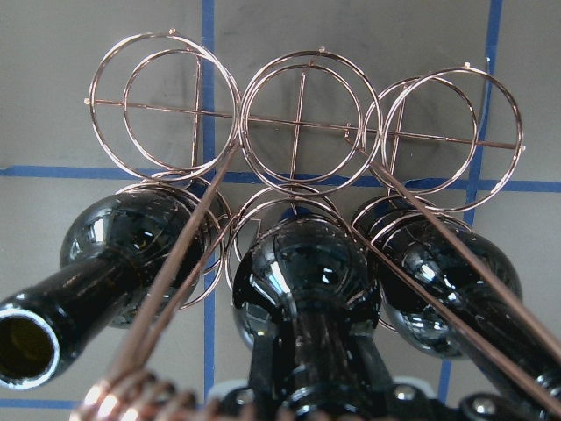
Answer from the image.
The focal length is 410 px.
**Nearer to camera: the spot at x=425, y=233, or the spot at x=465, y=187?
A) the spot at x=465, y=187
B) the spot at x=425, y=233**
B

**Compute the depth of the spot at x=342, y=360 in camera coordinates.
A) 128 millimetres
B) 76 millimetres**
A

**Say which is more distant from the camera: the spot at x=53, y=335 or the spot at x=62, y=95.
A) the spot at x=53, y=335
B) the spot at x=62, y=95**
B

